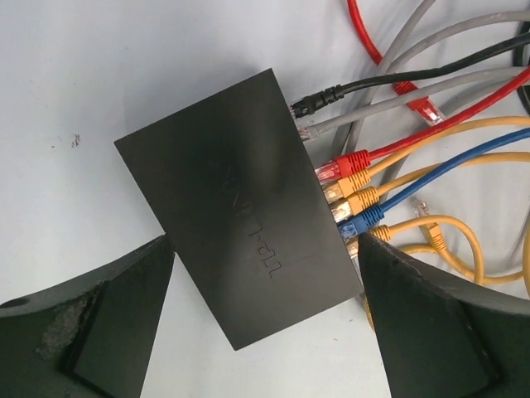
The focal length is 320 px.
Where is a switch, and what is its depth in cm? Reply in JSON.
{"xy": [241, 208], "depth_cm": 19.2}
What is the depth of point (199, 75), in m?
0.201
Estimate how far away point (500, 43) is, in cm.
21.3
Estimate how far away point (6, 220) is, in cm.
20.1
